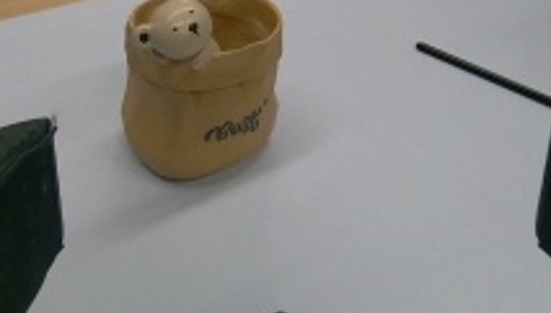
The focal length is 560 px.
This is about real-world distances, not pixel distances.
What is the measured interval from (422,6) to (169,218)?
0.297 metres

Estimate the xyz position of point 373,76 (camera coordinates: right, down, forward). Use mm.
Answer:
(67, -55, 385)

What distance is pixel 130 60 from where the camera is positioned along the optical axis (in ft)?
0.876

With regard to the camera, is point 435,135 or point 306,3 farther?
point 306,3

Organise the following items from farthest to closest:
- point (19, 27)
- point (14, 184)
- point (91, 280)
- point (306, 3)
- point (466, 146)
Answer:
point (306, 3)
point (19, 27)
point (466, 146)
point (91, 280)
point (14, 184)

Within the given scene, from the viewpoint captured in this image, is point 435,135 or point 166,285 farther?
point 435,135

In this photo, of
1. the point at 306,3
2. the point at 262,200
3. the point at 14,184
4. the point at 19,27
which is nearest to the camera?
the point at 14,184

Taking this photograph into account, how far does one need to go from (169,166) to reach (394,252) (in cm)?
11.8

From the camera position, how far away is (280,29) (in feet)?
0.897

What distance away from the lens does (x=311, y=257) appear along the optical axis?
0.272 meters

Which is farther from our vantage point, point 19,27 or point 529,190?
point 19,27

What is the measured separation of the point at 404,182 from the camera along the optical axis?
314 mm

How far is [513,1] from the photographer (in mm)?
485

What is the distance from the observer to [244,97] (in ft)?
0.902

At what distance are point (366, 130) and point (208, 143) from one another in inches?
4.28

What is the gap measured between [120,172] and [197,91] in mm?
73

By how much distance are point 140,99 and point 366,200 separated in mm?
128

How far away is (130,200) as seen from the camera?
0.938 feet

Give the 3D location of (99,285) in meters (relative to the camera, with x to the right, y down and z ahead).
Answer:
(-0.078, 0.057, 0.249)

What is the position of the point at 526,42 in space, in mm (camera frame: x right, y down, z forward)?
(192, -88, 436)

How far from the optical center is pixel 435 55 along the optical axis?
409 mm

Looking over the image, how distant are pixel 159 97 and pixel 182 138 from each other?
0.078 ft

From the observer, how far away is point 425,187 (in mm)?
312
